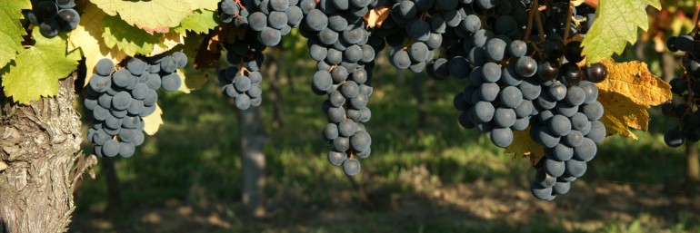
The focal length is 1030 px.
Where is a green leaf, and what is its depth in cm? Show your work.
Pixel: (127, 37)
Endpoints: (103, 25), (153, 46)
Size in pixels = √((153 - 103)² + (46 - 25)²) = 54 px
Real size ≈ 3.5 cm
Depth = focal length × real size / size in pixels = 1030 × 3.5 / 54 = 66.8 cm
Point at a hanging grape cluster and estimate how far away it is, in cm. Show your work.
Pixel: (127, 100)
Endpoints: (94, 151), (175, 52)
Size in pixels = √((175 - 94)² + (151 - 52)²) = 128 px
Real size ≈ 8.9 cm
Depth = focal length × real size / size in pixels = 1030 × 8.9 / 128 = 71.6 cm
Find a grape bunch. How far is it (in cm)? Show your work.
Pixel: (565, 135)
Endpoints: (550, 199), (579, 82)
Size in pixels = √((579 - 550)² + (199 - 82)²) = 121 px
Real size ≈ 7.4 cm
Depth = focal length × real size / size in pixels = 1030 × 7.4 / 121 = 63.0 cm
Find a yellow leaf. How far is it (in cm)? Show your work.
Pixel: (630, 97)
Endpoints: (615, 133), (644, 63)
Size in pixels = √((644 - 615)² + (133 - 63)²) = 76 px
Real size ≈ 4.8 cm
Depth = focal length × real size / size in pixels = 1030 × 4.8 / 76 = 65.1 cm
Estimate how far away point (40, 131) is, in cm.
69.3
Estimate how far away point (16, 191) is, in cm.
69.7
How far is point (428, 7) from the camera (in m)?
0.633
